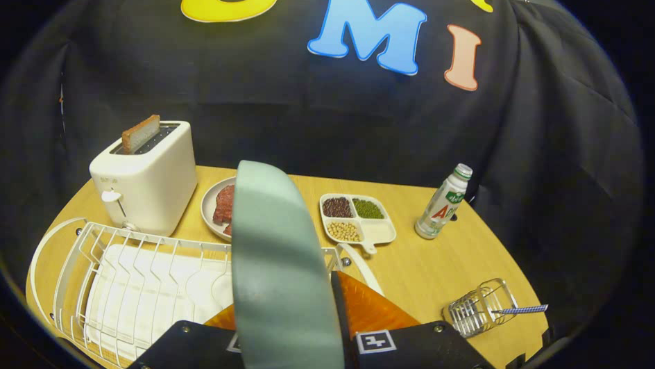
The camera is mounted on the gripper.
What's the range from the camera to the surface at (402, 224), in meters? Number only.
0.486
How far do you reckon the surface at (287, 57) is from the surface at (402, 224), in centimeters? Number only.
55.1
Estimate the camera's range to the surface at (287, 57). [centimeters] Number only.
49.6
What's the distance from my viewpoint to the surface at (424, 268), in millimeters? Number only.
378
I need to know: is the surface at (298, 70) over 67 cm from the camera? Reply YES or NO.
NO
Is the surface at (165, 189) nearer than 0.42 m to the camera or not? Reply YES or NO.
YES
